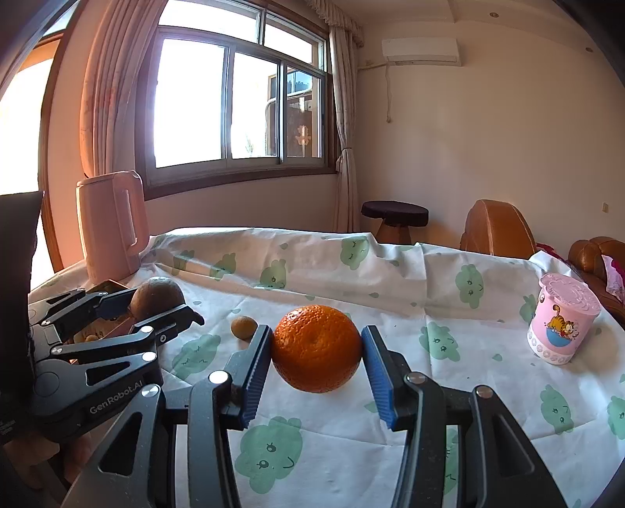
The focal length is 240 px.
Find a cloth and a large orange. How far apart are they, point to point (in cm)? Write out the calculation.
Cloth: at (331, 450), depth ≈ 13.4 cm
Large orange: at (317, 346), depth ≈ 10.3 cm
Offset across the image ≈ 9.5 cm
Depth offset = 13.4 - 10.3 = 3.1 cm
Total distance = √(offset across the image² + depth offset²) = √(9.5² + 3.1²) = 10.0 cm
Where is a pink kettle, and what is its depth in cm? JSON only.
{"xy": [127, 240], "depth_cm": 37.1}
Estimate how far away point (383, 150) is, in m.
2.169
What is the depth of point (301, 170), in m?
1.843
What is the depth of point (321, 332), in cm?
10.8
